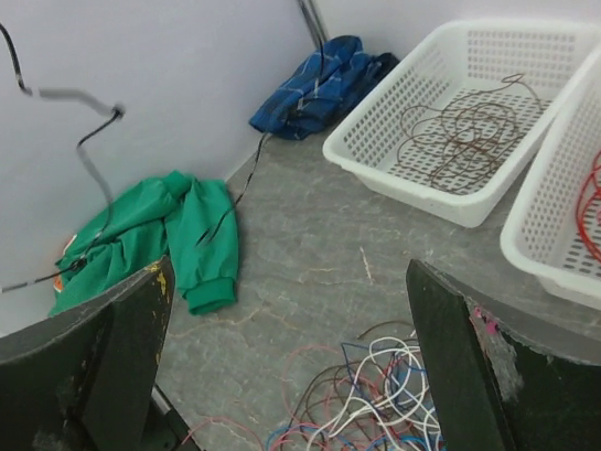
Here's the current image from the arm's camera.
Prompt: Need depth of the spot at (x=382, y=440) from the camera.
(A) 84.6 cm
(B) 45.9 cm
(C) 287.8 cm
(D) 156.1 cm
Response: B

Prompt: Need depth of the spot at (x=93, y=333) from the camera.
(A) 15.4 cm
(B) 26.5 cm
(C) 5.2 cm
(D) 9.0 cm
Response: D

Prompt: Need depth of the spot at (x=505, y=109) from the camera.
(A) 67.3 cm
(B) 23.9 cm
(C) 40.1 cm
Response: A

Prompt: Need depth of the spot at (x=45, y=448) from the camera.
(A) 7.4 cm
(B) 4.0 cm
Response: A

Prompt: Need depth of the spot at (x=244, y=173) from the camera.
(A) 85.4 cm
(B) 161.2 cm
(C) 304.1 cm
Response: A

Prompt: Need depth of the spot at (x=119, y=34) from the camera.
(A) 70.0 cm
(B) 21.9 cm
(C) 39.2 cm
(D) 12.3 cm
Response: A

